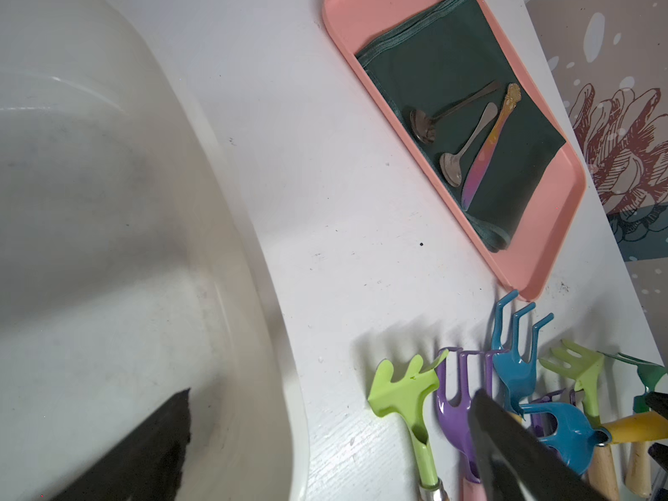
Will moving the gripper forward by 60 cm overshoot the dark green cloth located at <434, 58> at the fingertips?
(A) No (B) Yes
(B)

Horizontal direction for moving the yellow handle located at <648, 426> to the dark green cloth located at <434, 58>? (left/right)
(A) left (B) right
(A)

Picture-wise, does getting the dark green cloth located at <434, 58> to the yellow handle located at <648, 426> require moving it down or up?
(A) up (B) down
(B)

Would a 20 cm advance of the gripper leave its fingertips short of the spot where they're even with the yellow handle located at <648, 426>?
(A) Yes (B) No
(B)

